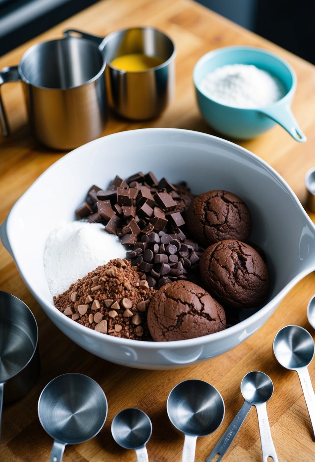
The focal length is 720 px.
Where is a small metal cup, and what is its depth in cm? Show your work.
Position in the image: (141, 83)
Edge pixels: (120, 30), (155, 116)
Size in pixels = √((155 − 120)² + (116 − 30)²) = 93 px
True size ≈ 10.7 cm
Depth = focal length × true size / size in pixels = 720 × 10.7 / 93 = 82.8 cm
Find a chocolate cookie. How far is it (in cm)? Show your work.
Position in the image: (183, 312)
Edge pixels: (148, 312), (224, 312)
Size in pixels = 224 − 148 = 76 px
True size ≈ 6.5 cm
Depth = focal length × true size / size in pixels = 720 × 6.5 / 76 = 61.6 cm
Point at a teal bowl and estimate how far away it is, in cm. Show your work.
Position in the image: (241, 115)
Edge pixels: (197, 62), (305, 136)
Size in pixels = √((305 − 197)² + (136 − 62)²) = 131 px
True size ≈ 14.6 cm
Depth = focal length × true size / size in pixels = 720 × 14.6 / 131 = 80.2 cm
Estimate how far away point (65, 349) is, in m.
0.66
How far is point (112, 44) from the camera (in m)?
0.84
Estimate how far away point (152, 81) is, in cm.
79.7
